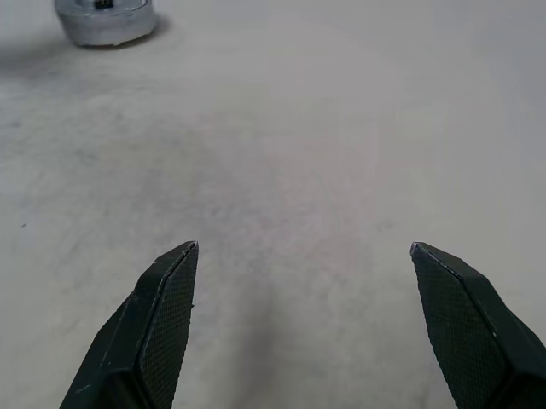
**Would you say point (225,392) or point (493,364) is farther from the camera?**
point (225,392)

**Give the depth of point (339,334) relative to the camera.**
roughly 13 centimetres

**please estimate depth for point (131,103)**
roughly 24 centimetres

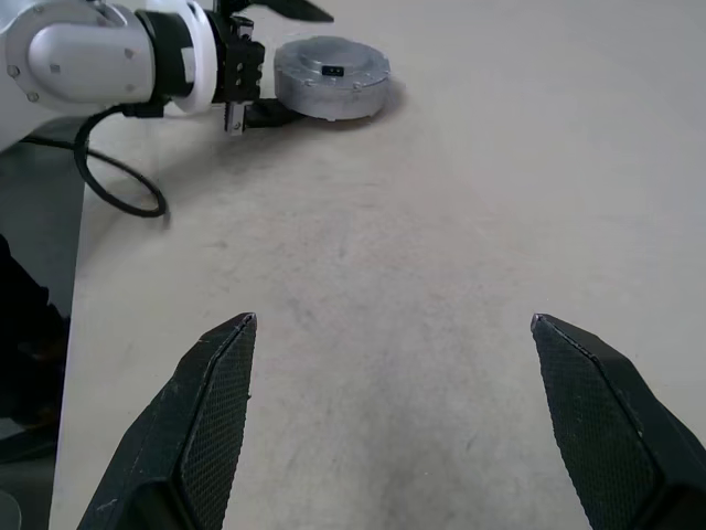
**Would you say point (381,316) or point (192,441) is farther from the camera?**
point (381,316)

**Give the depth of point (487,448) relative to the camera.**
roughly 17 centimetres

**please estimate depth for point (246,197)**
roughly 27 centimetres

